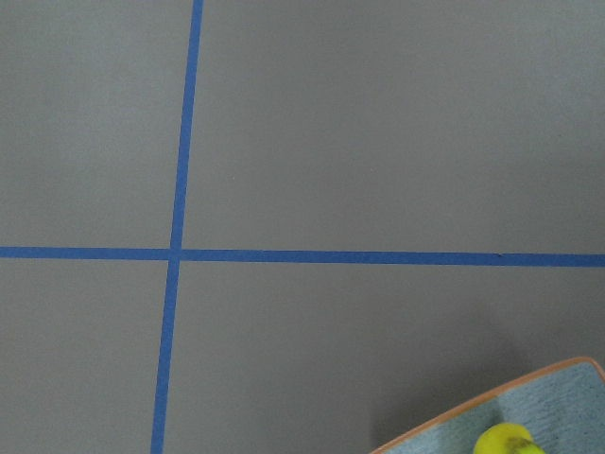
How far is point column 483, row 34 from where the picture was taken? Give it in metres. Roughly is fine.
The camera is 0.39m from point column 483, row 34.
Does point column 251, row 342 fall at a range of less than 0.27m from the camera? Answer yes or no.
no
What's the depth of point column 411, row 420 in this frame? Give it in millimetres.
I'd say 336mm.
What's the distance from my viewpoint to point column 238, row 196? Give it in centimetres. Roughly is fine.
39cm, roughly.
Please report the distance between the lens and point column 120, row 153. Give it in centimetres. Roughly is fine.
It's about 41cm away.
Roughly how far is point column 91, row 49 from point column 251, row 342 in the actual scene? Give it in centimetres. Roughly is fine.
About 32cm apart.
